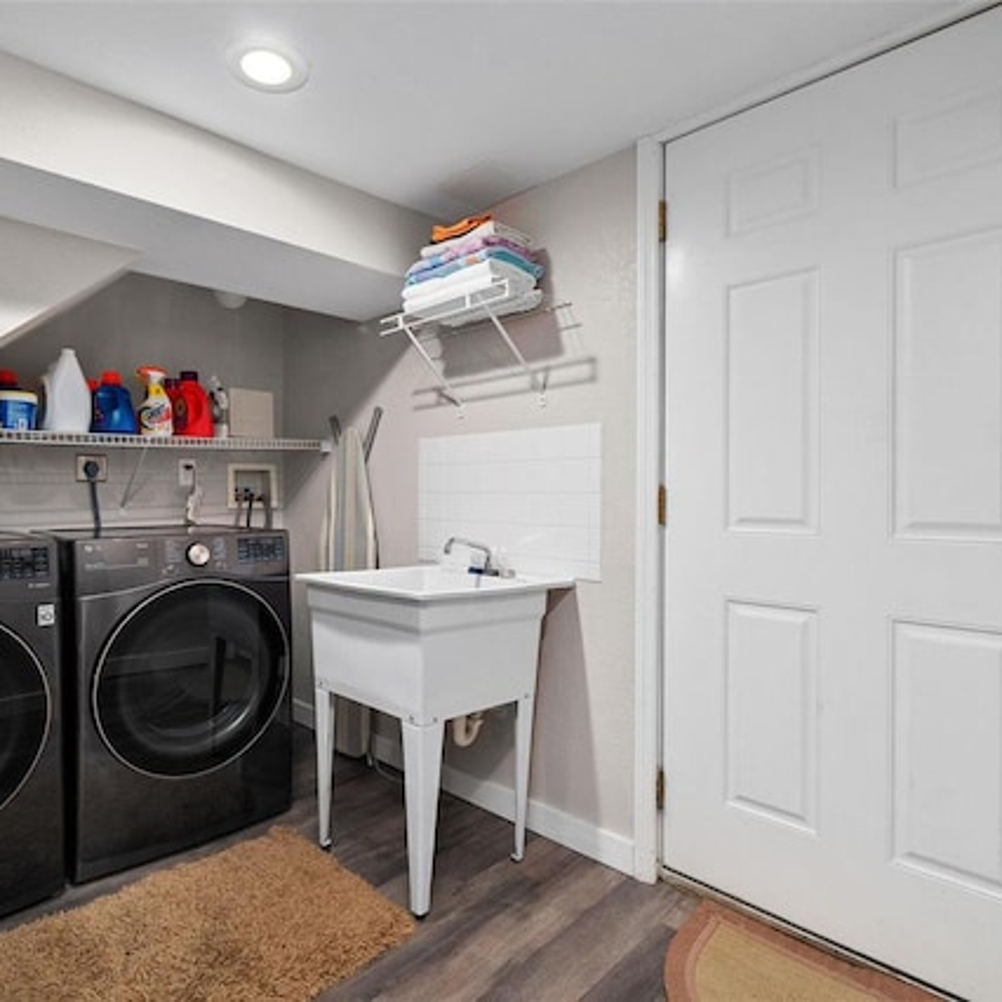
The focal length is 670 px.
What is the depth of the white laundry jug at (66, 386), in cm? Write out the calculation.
Opposite edges: (66, 347), (65, 434)
True span ≈ 29.5 cm
Span in the image = √((66 − 65)² + (434 − 347)²) = 87 px
Depth = focal length × true span ÷ span in the image = 670 × 29.5 ÷ 87 = 227.2 cm
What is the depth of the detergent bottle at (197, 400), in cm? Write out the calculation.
Opposite edges: (196, 371), (197, 438)
True span ≈ 26.8 cm
Span in the image = √((197 − 196)² + (438 − 371)²) = 67 px
Depth = focal length × true span ÷ span in the image = 670 × 26.8 ÷ 67 = 268.0 cm
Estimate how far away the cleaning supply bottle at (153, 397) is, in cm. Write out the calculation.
Opposite edges: (152, 366), (156, 437)
True span ≈ 26.5 cm
Span in the image = √((156 − 152)² + (437 − 366)²) = 71 px
Depth = focal length × true span ÷ span in the image = 670 × 26.5 ÷ 71 = 250.1 cm
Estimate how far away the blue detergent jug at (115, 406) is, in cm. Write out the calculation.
Opposite edges: (115, 370), (115, 434)
True span ≈ 22.6 cm
Span in the image = 434 − 370 = 64 px
Depth = focal length × true span ÷ span in the image = 670 × 22.6 ÷ 64 = 236.6 cm
